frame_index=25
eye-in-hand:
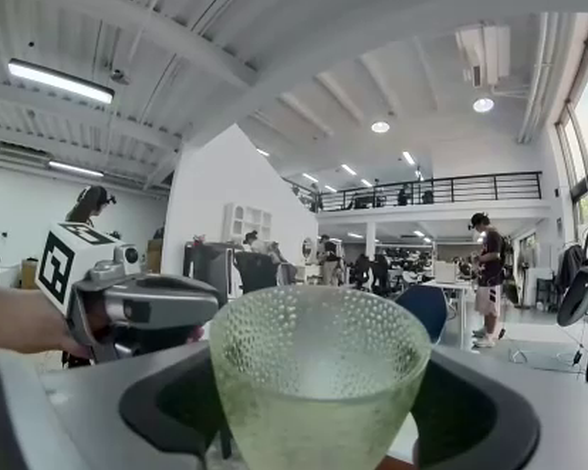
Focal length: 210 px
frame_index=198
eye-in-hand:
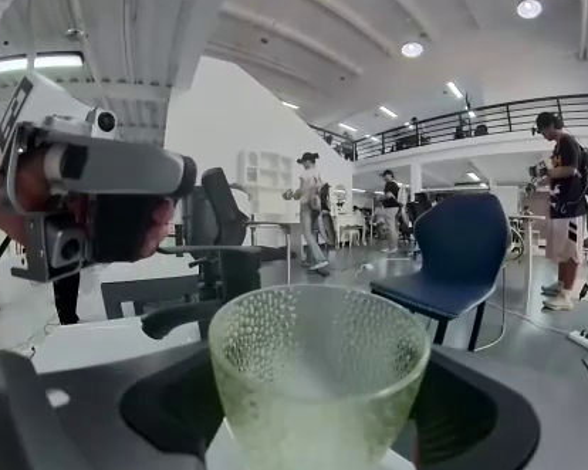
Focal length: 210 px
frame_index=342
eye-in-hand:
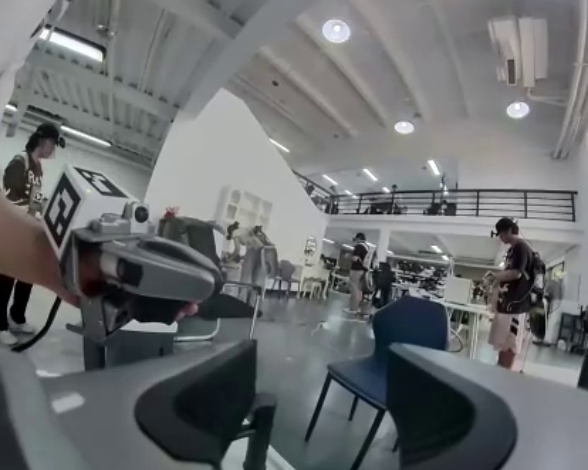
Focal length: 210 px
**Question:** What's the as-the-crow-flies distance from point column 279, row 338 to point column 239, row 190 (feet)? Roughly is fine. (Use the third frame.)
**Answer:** 9 ft.

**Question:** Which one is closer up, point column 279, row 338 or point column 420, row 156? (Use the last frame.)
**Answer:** Point column 279, row 338.

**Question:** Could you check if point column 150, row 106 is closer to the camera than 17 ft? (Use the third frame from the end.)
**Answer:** Yep.

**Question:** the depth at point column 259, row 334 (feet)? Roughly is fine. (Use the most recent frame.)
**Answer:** 7 ft.

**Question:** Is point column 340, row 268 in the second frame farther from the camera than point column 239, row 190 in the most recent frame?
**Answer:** Nope.

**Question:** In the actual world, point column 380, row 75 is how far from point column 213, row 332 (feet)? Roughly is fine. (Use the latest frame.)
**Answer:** 22 ft.

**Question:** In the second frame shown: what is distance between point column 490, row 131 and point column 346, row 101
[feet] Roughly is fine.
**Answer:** 17 ft.

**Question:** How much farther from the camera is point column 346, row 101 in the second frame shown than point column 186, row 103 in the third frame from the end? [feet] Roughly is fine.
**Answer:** 17 ft.

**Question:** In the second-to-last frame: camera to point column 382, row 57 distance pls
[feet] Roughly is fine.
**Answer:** 17 ft.

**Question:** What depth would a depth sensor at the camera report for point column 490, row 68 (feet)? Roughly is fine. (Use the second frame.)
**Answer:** 11 ft.

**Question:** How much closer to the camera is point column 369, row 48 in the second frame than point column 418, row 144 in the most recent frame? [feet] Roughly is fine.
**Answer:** 3 ft.

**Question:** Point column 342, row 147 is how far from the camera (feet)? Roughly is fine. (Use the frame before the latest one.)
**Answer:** 24 ft.

